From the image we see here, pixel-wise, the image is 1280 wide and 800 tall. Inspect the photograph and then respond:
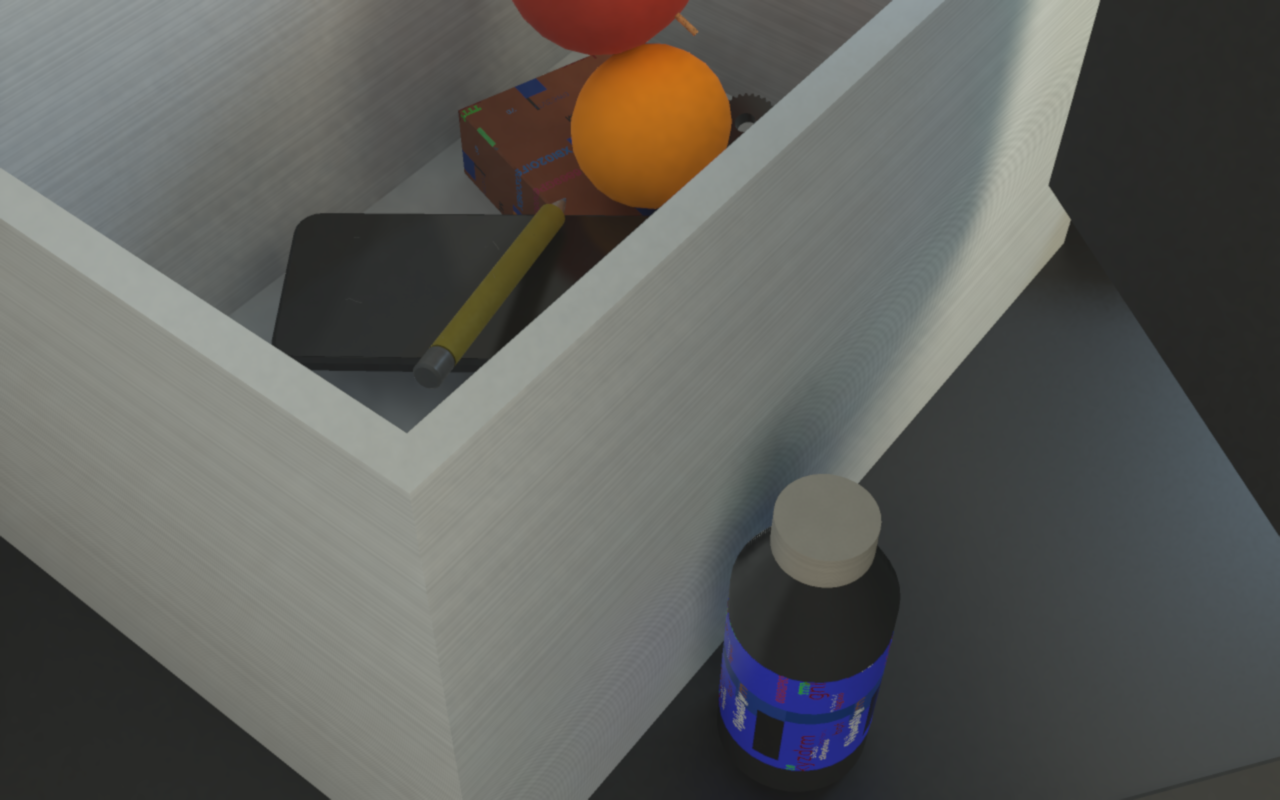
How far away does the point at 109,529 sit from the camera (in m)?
0.471

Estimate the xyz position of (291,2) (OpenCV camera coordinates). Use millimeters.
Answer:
(-130, -148, 580)

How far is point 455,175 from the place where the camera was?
2.282 ft

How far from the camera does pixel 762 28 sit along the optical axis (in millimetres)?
694

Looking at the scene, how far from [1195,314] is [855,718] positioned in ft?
0.518

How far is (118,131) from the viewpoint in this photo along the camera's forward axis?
0.542 m

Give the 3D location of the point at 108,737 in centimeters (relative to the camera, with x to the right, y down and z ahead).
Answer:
(-17.7, 11.2, 51.9)

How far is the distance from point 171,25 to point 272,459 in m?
0.250

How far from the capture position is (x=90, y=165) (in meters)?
0.539

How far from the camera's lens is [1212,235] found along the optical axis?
43.1cm

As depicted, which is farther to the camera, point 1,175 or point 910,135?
point 910,135

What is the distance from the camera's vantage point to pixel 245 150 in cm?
59.9

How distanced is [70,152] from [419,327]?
13.7 centimetres

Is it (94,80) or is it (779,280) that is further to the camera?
(94,80)

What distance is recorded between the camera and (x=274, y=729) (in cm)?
49.6

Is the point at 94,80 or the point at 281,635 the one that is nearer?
the point at 281,635

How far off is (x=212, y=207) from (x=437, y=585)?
30.6cm

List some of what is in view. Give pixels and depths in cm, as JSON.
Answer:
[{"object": "pen", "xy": [489, 296], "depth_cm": 55.8}]
